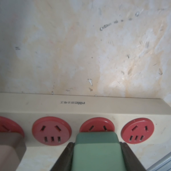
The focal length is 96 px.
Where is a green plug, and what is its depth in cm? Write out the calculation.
Position in the image: (96, 152)
Edges: (73, 151), (121, 151)
Span in the image = 121 − 73 = 48 px
Actual span ≈ 3.9 cm
Depth = focal length × actual span / span in the image = 96 × 3.9 / 48 = 7.8 cm
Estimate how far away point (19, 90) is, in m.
0.10
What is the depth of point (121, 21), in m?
0.08
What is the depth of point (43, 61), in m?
0.09
